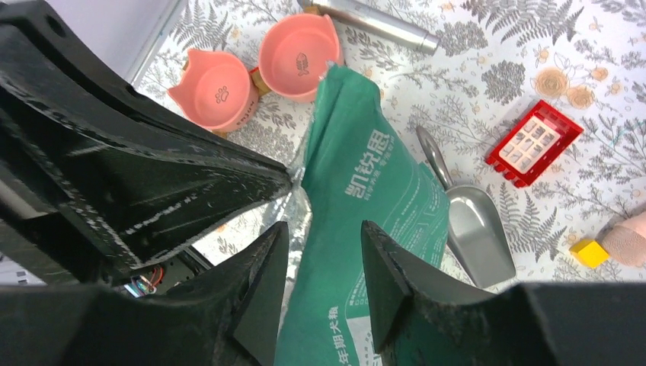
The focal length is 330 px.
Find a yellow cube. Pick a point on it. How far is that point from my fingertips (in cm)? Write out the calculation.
Where the fingertips would meet: pixel (324, 227), depth ≈ 14.9 cm
Yellow cube: pixel (586, 251), depth ≈ 40.8 cm
Ahead = object depth - fingertip depth = 40.8 - 14.9 = 25.9 cm
Right of the fingertips ≈ 32.6 cm
Down from the fingertips ≈ 6.2 cm
Straight-line distance = √(ahead² + right² + down²) = √(25.9² + 32.6² + 6.2²) = 42.1 cm
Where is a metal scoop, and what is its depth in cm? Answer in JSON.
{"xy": [478, 244], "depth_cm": 46.0}
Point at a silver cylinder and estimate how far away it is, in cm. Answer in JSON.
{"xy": [382, 19], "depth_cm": 48.3}
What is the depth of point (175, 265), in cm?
56.4
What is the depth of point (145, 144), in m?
0.121
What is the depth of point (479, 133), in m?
0.470
